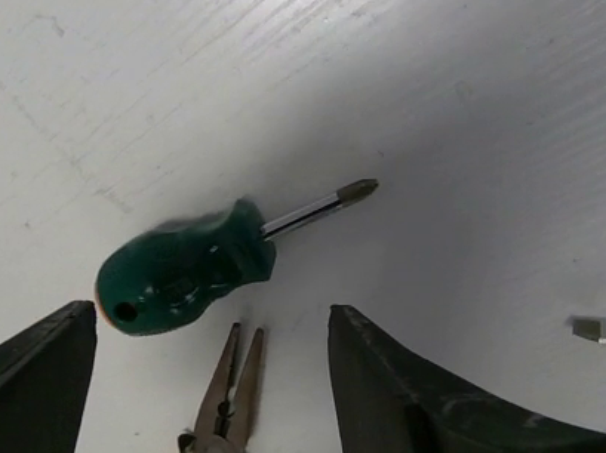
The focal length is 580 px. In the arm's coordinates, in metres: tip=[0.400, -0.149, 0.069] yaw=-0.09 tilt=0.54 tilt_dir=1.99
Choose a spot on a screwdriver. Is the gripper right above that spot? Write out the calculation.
Screwdriver: at (160, 282)
Going straight down, the gripper lands at: (243, 266)
Error right in the image ≈ -0.024 m
Error up in the image ≈ -0.005 m
Image right, in the arm's axes = (cos(yaw), sin(yaw)) = (cos(-0.09), sin(-0.09)) = (0.996, -0.090)
Image up, in the arm's axes = (-sin(yaw), cos(yaw)) = (0.090, 0.996)
Move = error right × image right + error up × image up = -0.024 × (0.996, -0.090) + (-0.005) × (0.090, 0.996) = (-0.024, -0.003) m
Goal = tip + move = (0.400, -0.149) + (-0.024, -0.003) = (0.376, -0.152) m
Distance to move = √((-0.024)² + (-0.003)²) = 0.024 m
Lined up (within 0.02 m)? 0.024 ≥ 0.02, so no
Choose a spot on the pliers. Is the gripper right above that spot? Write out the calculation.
Pliers: at (214, 446)
Going straight down, the gripper lands at: (243, 266)
Error right in the image ≈ -0.016 m
Error up in the image ≈ -0.090 m
Image right, in the arm's axes = (cos(yaw), sin(yaw)) = (cos(-0.09), sin(-0.09)) = (0.996, -0.090)
Image up, in the arm's axes = (-sin(yaw), cos(yaw)) = (0.090, 0.996)
Move = error right × image right + error up × image up = -0.016 × (0.996, -0.090) + (-0.090) × (0.090, 0.996) = (-0.024, -0.088) m
Goal = tip + move = (0.400, -0.149) + (-0.024, -0.088) = (0.376, -0.237) m
Distance to move = √((-0.024)² + (-0.088)²) = 0.091 m
Lined up (within 0.02 m)? 0.091 ≥ 0.02, so no
